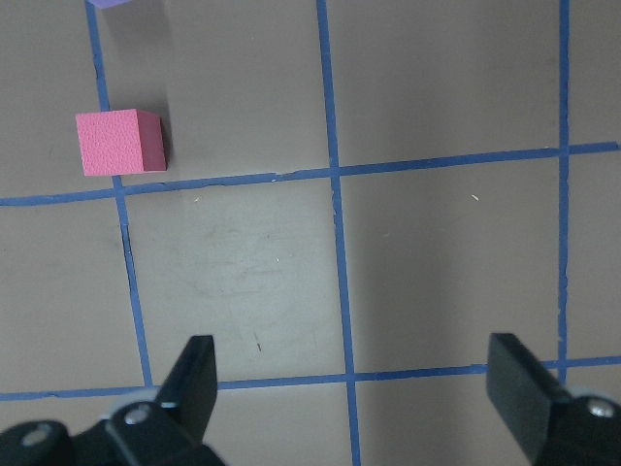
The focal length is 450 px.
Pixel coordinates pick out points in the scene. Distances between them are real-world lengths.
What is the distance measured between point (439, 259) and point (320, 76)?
233mm

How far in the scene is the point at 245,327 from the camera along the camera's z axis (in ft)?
1.717

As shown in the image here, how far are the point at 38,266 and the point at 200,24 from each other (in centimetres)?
32.9

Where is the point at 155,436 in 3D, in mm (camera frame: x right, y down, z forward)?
(-33, 41, 90)

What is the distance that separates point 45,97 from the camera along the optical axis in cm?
48.8

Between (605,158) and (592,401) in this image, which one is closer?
(592,401)

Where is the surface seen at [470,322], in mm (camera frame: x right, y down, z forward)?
(170, 102, 509)

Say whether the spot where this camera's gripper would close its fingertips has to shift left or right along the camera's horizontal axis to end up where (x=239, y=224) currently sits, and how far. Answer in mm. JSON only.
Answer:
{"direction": "left", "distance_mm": 99}

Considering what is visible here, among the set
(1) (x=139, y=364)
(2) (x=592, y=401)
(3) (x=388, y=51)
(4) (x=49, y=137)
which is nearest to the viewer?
(2) (x=592, y=401)

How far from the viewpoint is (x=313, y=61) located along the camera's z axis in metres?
0.469

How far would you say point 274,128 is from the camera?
1.583 feet

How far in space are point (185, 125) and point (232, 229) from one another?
0.400 ft

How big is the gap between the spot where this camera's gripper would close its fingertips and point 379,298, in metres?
0.357

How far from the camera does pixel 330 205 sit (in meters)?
0.494

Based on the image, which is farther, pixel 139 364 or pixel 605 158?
pixel 139 364

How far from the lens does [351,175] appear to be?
48.7 cm

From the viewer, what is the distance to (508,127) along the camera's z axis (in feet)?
1.543

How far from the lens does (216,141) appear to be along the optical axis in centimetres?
48.8

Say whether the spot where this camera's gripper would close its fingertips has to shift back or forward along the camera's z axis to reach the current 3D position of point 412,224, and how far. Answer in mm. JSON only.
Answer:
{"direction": "forward", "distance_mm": 334}

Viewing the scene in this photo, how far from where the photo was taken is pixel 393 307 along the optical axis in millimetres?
510

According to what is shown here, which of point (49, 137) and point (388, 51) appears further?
point (49, 137)

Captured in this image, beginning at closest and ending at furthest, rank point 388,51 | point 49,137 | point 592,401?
point 592,401, point 388,51, point 49,137

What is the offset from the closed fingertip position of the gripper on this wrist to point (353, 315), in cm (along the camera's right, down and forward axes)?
(2.8, 5.6, 35.5)

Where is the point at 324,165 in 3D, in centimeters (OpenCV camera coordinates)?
(0.6, -7.1, 48.7)

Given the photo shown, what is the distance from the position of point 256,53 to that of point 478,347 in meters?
0.402

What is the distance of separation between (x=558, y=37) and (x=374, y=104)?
0.194m
